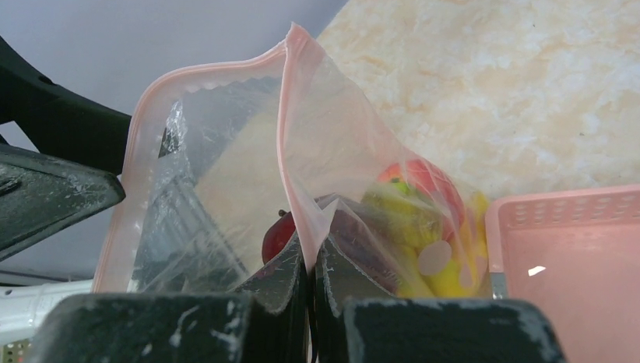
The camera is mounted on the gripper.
range to the surface at (393, 65) ... 51.7 centimeters
the surface at (596, 99) to the surface at (627, 112) dist ... 3.1 centimeters
depth at the surface at (596, 99) ... 36.1 centimeters
